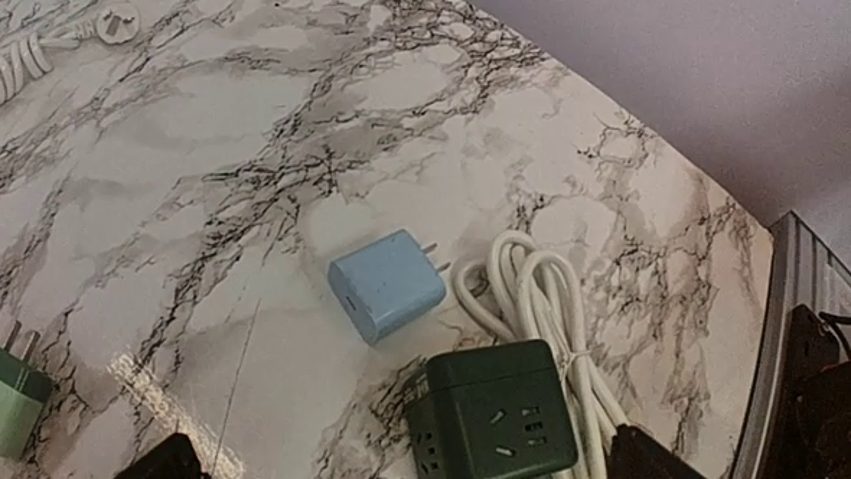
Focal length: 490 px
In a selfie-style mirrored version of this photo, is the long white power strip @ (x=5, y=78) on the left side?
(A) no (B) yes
A
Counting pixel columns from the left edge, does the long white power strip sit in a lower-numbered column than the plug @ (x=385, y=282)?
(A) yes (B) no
A
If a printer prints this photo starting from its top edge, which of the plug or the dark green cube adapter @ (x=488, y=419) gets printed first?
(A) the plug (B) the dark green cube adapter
A
